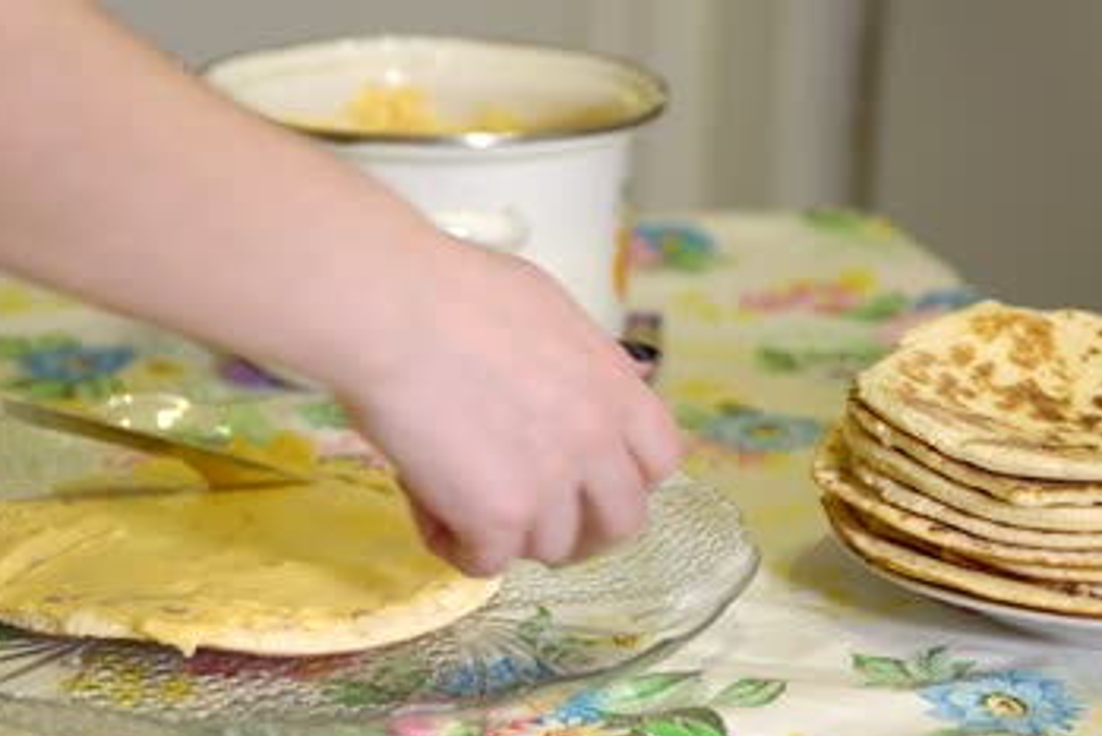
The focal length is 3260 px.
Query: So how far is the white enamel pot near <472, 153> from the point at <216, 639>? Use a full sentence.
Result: In the real scene, the white enamel pot near <472, 153> and the point at <216, 639> are separated by 36 cm, point to point.
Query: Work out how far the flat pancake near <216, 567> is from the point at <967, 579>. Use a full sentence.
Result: The actual distance between the flat pancake near <216, 567> and the point at <967, 579> is close to 28 cm.
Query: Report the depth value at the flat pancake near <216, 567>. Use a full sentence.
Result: The range from the camera to the flat pancake near <216, 567> is 122 cm.
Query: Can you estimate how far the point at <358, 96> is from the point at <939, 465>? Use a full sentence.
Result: distance from the point at <939, 465> to the point at <358, 96> is roughly 50 cm
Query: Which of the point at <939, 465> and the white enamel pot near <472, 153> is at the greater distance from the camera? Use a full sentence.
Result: In this photo, of the point at <939, 465> and the white enamel pot near <472, 153>, the more distant one is the white enamel pot near <472, 153>.
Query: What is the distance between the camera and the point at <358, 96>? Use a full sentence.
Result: The camera sees the point at <358, 96> at a depth of 160 cm.
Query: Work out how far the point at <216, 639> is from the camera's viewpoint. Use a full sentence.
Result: The point at <216, 639> sits 115 cm from the camera.
